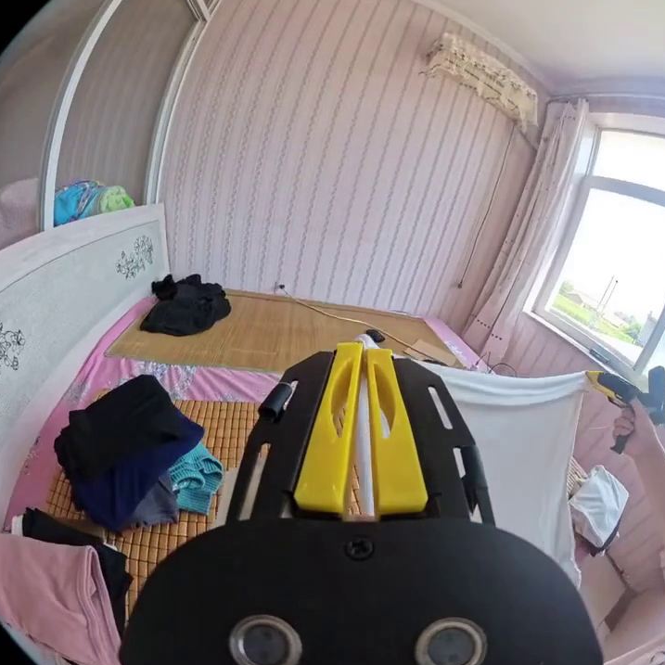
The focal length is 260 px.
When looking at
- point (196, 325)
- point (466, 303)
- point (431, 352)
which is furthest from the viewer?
point (466, 303)

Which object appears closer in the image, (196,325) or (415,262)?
(196,325)

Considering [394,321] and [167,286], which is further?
[394,321]

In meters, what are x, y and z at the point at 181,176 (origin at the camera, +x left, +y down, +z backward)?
(1.080, -1.069, -1.479)

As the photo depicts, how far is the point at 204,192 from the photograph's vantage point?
1.57 metres

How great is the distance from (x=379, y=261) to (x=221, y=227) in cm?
122.8

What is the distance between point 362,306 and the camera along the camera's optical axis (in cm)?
219.8

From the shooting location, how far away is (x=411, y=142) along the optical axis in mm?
1554

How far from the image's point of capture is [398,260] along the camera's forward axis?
2022mm

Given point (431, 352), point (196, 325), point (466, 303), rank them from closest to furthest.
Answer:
1. point (196, 325)
2. point (431, 352)
3. point (466, 303)

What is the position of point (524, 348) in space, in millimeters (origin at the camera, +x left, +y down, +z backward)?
(-1560, 118, -1751)

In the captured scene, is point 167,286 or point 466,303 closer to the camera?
point 167,286

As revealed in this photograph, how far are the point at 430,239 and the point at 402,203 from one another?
39.1cm

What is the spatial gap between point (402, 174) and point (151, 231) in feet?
5.78

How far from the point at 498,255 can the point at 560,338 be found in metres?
0.94

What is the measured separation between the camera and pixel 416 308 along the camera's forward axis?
226.9 centimetres

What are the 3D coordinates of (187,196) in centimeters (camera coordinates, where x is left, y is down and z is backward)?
(104.1, -94.8, -156.0)

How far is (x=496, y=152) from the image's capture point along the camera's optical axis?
1.58 meters

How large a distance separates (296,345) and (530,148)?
258.1 cm

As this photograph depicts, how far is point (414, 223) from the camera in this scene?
1.88 meters

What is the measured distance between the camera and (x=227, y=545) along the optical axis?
45 mm

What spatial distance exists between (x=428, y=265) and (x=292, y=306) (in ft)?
3.87

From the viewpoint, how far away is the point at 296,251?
1902 millimetres
